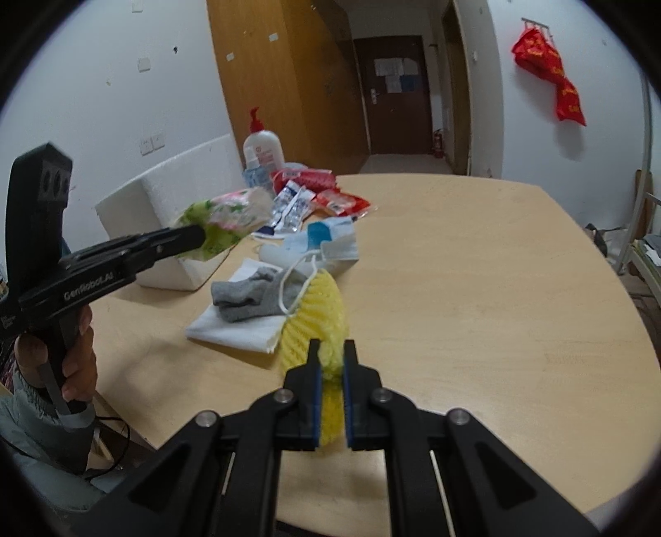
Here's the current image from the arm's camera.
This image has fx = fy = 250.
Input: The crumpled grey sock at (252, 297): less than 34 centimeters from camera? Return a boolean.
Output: True
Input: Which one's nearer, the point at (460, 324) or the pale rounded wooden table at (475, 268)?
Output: The point at (460, 324).
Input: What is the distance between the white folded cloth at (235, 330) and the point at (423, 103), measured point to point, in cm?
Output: Approximately 414.9 centimeters.
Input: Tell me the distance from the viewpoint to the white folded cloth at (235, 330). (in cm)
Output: Approximately 21.7 centimeters.
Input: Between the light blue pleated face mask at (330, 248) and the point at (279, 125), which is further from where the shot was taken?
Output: The point at (279, 125).
